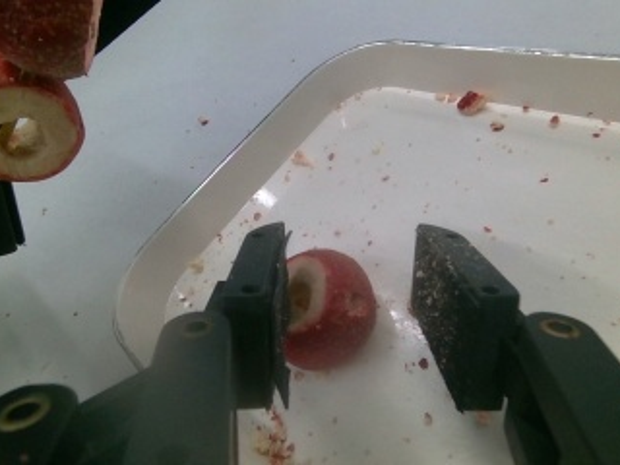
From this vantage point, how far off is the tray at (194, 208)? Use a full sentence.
The tray at (194, 208) is at a depth of 6.4 inches.

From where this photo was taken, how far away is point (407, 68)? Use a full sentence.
From the look of it, point (407, 68) is 6.6 inches from the camera.

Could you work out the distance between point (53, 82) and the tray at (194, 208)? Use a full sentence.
The estimated distance from the tray at (194, 208) to point (53, 82) is 2.9 inches.

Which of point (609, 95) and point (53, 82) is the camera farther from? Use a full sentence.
Of point (609, 95) and point (53, 82), the camera is farther from point (609, 95).

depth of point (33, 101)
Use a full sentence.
From the lens, point (33, 101) is about 3.6 inches away.

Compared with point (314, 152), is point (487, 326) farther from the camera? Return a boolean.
False

